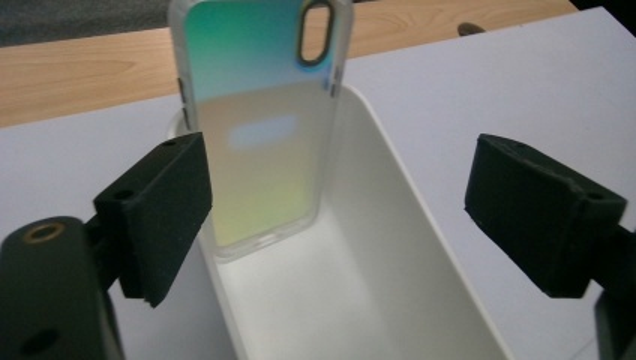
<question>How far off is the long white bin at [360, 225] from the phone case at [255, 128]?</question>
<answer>9 centimetres</answer>
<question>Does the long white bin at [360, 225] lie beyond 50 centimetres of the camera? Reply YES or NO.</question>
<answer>NO</answer>
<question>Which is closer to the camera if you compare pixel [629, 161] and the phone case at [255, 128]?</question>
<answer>the phone case at [255, 128]</answer>
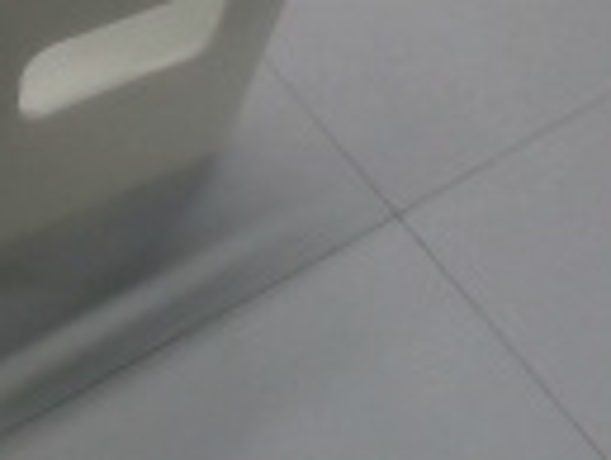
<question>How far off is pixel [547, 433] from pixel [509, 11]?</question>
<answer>12 centimetres</answer>
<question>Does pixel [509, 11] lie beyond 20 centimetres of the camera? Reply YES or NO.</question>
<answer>YES</answer>
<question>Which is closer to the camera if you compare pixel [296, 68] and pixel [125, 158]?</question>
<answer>pixel [125, 158]</answer>
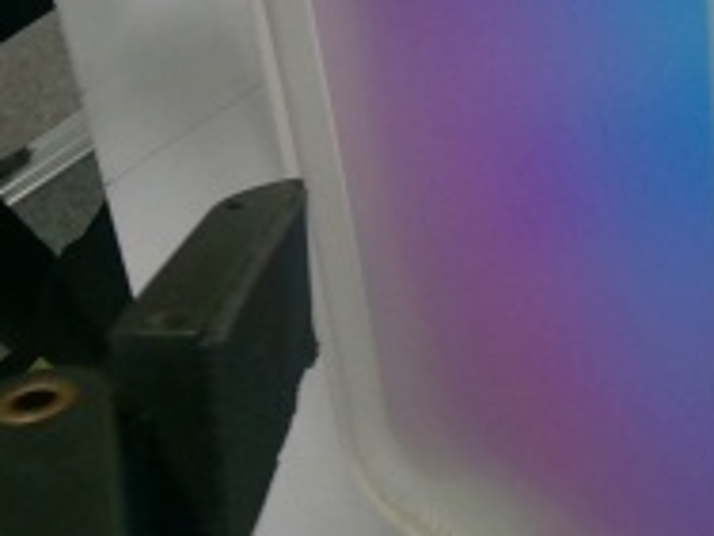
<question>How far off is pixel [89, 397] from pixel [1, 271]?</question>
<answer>43 centimetres</answer>
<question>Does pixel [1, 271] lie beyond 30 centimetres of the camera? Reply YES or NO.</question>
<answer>YES</answer>
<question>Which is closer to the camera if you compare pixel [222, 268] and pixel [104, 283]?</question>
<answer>pixel [222, 268]</answer>
